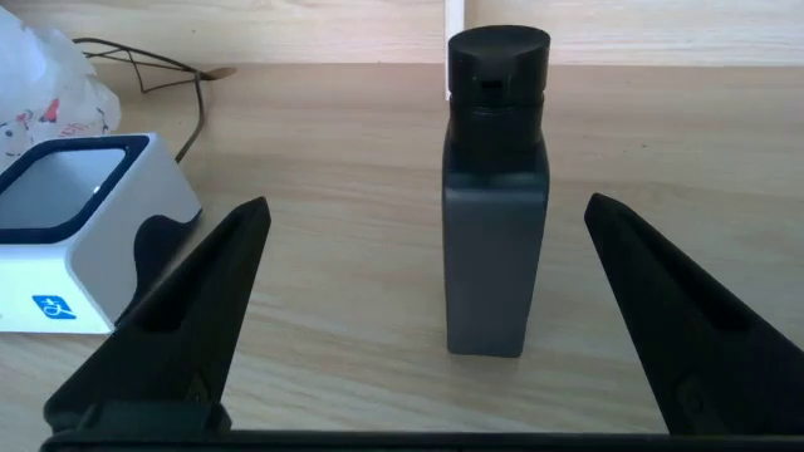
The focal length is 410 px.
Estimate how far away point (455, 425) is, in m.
0.174
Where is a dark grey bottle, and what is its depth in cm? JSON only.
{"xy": [495, 226], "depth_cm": 13.6}
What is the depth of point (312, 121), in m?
0.403
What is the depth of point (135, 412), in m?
0.060
